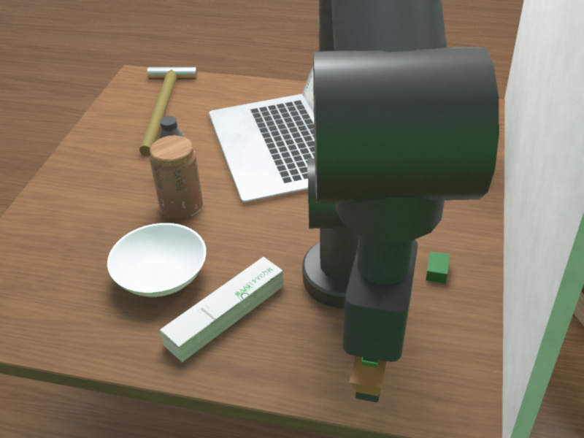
**Question:** Find the real distance, not the image one, between the block at (x=437, y=267) and the jar at (x=176, y=177). Report lengths in mm.
**Answer:** Roughly 453 mm.

**Question:** which is nearer, the hammer at (x=163, y=99) or the block at (x=437, y=267)
**Answer:** The block.

**Question:** How much is the distance from the spot at pixel (x=233, y=83) to the bowl at (x=157, y=259)? Report lengths in mm.
**Answer:** Roughly 571 mm.

**Question:** Would the spot at pixel (x=163, y=362) be farther from the viewpoint than the bowl at (x=157, y=259)?
**Answer:** Nope.

